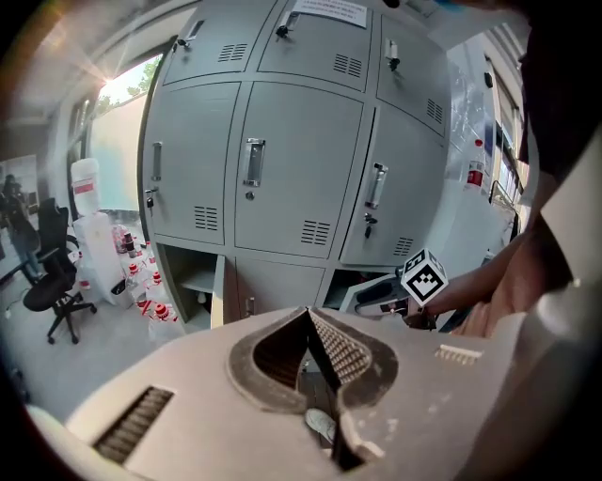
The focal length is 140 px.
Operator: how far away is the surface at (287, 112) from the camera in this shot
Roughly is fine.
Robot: 25 cm
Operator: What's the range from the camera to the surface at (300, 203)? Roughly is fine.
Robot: 34 cm
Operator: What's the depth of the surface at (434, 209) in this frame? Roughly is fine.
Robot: 36 cm
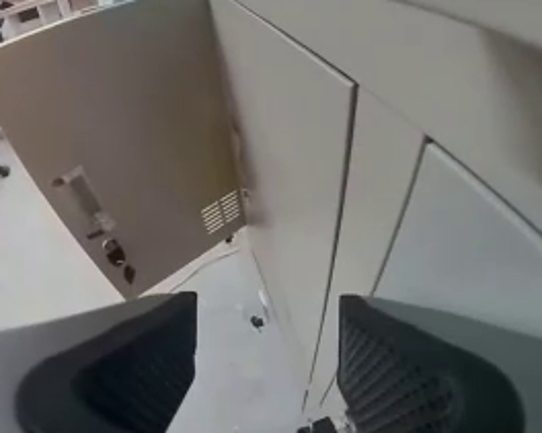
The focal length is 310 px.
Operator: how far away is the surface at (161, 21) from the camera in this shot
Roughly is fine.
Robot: 27 cm
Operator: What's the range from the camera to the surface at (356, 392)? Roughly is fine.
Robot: 10 cm
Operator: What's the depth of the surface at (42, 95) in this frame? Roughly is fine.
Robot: 24 cm
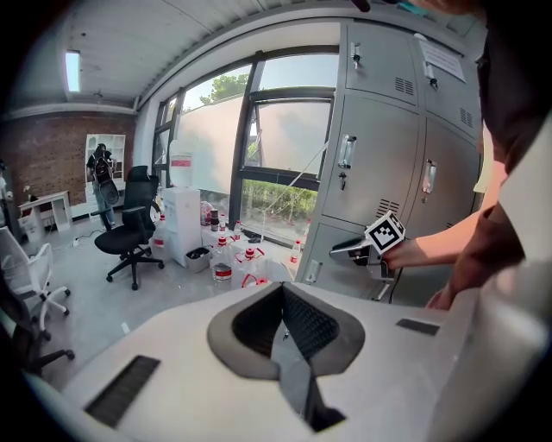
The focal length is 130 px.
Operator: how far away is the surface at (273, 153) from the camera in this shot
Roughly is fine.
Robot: 126 cm
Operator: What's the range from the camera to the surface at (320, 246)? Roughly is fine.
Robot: 46 cm
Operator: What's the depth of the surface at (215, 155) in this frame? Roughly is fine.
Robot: 148 cm
